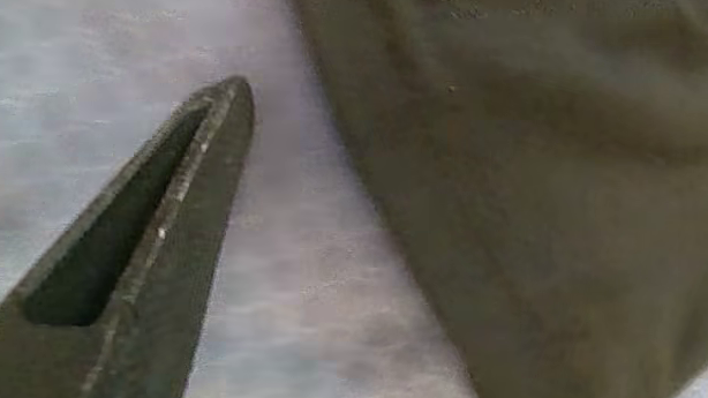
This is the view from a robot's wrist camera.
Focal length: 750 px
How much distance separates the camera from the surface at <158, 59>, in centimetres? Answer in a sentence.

The camera's distance to the surface at <158, 59> comes out to 12.4 cm.

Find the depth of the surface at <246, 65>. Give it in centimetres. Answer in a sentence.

The range from the camera to the surface at <246, 65> is 12.4 cm.

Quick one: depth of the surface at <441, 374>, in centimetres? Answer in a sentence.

The distance between the lens and the surface at <441, 374> is 13.8 cm.

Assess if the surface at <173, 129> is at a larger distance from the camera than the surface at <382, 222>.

No

